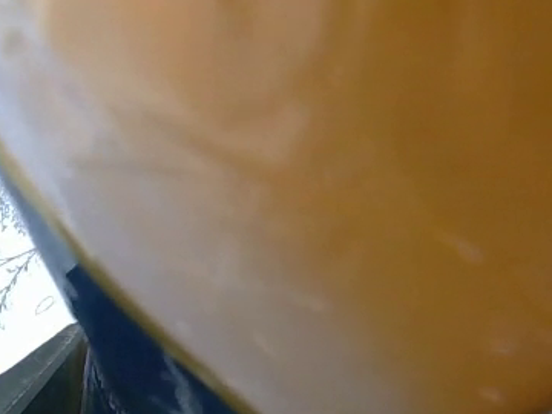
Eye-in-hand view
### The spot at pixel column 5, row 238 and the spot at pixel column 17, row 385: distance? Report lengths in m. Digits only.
0.135

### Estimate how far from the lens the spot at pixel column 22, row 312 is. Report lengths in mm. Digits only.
206

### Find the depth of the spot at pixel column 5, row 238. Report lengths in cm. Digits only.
21.6

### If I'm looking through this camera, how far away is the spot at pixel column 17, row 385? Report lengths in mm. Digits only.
96

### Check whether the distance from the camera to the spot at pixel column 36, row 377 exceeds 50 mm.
yes

